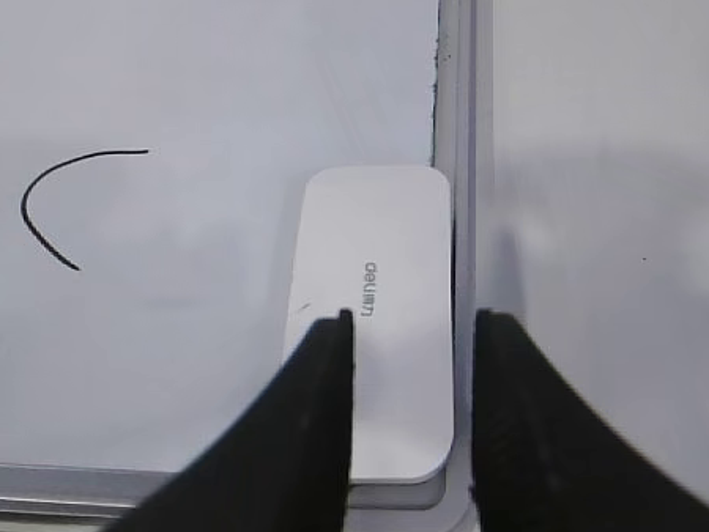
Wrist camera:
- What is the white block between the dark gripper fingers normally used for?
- Wiping off marker writing
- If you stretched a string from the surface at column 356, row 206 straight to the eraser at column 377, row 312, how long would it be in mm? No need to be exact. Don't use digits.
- Fifty-two millimetres.
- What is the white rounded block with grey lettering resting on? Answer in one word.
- Whiteboard
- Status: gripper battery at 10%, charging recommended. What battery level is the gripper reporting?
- The gripper battery is at 10%.
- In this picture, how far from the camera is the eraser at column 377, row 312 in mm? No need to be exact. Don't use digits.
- Two hundred eighty-seven millimetres.
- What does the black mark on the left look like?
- A curved, hook-like line
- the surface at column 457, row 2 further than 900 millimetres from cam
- No.
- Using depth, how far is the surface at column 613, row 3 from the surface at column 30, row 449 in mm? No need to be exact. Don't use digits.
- Three hundred fifty-seven millimetres.
